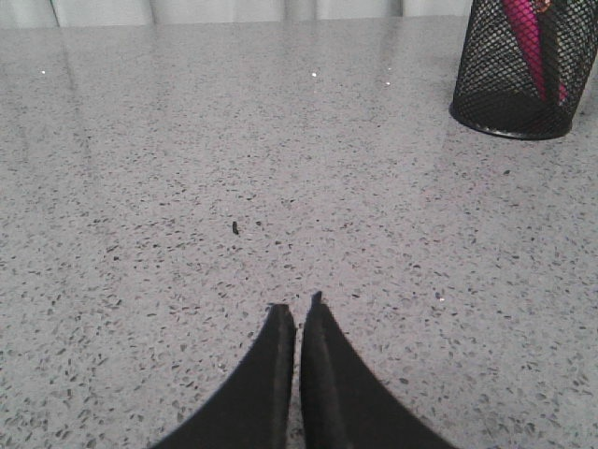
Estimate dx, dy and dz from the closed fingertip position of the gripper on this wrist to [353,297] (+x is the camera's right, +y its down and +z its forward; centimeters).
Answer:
(2.2, 0.4, 7.1)

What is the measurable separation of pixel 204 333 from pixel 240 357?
18 mm

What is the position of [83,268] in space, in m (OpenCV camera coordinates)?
(-0.093, 0.027, 0.200)

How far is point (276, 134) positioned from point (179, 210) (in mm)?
101

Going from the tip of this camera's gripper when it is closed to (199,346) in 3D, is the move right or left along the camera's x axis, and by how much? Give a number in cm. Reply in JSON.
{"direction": "left", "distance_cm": 3.6}

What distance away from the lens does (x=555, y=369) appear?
15.9 centimetres

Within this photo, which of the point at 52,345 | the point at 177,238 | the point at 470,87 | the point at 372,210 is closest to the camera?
the point at 52,345

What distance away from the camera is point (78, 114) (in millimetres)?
337

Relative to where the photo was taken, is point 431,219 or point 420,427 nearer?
point 420,427

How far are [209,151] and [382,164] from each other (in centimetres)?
10.8

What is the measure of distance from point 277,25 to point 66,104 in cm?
29.0

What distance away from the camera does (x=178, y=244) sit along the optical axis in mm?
214

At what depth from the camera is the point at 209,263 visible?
203 mm

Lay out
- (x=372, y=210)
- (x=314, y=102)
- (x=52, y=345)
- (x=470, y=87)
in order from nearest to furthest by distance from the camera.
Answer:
(x=52, y=345) → (x=372, y=210) → (x=470, y=87) → (x=314, y=102)

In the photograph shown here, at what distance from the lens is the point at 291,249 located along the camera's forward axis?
0.211 m

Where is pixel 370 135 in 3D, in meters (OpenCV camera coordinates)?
(0.048, -0.048, 0.311)

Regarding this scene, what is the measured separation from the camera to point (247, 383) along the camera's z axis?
0.251ft

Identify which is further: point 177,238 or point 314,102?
point 314,102

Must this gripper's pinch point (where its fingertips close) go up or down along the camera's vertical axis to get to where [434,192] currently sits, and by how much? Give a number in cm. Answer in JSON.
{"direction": "up", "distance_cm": 4.0}

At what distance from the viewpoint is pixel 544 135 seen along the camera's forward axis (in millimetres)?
300

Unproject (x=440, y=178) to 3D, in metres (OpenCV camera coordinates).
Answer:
(0.081, -0.016, 0.265)

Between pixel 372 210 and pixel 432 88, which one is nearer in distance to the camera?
pixel 372 210

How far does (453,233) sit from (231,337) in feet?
0.385

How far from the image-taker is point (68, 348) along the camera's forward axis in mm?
166

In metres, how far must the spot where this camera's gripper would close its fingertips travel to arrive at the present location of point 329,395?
0.042

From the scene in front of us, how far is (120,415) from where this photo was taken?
0.146 metres

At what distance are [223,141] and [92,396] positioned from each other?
0.603ft
